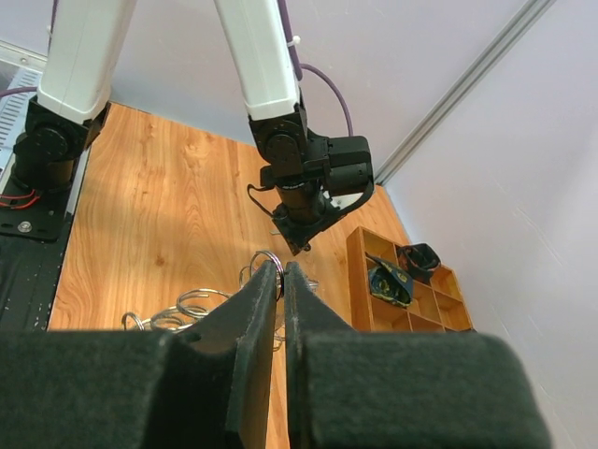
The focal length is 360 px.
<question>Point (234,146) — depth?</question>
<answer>About 787 mm.</answer>
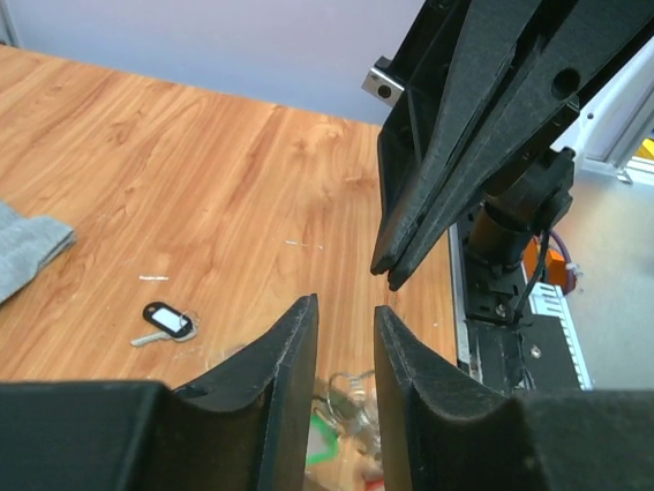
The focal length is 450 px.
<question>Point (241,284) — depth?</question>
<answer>About 442 mm.</answer>
